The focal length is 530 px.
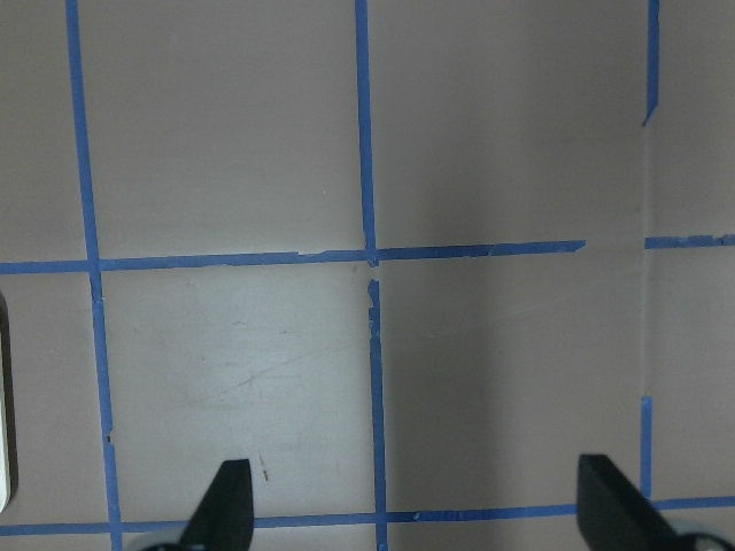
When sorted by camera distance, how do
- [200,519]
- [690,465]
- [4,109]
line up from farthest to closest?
1. [690,465]
2. [4,109]
3. [200,519]

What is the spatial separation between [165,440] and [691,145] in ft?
1.721

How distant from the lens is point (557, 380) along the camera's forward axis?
47.2cm

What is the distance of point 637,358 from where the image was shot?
470 millimetres

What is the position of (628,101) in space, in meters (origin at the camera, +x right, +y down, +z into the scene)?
(0.218, -0.149, 0.449)

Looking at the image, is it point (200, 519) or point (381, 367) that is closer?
point (200, 519)

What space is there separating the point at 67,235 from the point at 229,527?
1.357ft

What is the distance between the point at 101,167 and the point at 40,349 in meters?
0.169

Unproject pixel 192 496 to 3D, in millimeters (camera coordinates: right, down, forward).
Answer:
(-161, 198, 480)

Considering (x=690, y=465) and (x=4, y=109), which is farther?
(x=690, y=465)

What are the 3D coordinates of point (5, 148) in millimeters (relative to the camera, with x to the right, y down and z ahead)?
(-309, -109, 448)

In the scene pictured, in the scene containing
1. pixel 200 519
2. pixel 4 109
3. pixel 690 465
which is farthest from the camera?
pixel 690 465

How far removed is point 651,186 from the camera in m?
0.456

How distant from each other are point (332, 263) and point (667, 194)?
0.965 feet

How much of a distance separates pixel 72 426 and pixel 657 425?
20.54 inches

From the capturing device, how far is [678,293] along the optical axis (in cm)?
46.5

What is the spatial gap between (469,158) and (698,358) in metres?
0.270

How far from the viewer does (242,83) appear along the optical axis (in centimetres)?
44.5

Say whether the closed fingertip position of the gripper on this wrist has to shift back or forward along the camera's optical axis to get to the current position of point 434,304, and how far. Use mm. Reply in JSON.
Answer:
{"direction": "forward", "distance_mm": 305}

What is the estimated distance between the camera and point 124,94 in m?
0.445

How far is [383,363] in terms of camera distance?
470mm

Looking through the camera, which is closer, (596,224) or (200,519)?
(200,519)

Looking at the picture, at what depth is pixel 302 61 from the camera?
0.444m

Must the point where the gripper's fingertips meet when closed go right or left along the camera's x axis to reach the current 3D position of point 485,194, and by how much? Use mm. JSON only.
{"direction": "right", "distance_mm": 85}

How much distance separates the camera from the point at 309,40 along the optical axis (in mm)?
442

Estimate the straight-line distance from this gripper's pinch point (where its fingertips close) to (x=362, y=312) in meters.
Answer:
0.307

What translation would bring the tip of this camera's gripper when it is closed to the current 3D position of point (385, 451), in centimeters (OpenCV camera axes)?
(0.1, 9.9, 31.7)
